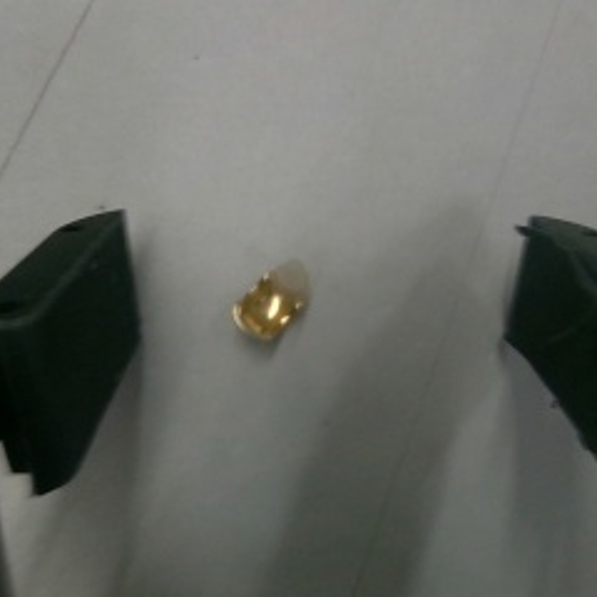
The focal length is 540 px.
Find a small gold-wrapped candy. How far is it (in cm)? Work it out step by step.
Position in the image: (267, 302)
Edge pixels: (256, 282), (295, 321)
Size in the image = √((295 − 256)² + (321 − 282)²) = 55 px
True size ≈ 1.0 cm
Depth = focal length × true size ÷ size in the image = 540 × 1.0 ÷ 55 = 9.8 cm
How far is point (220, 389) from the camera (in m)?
0.100
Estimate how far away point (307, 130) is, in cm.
10.8
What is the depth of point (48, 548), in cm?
9.5
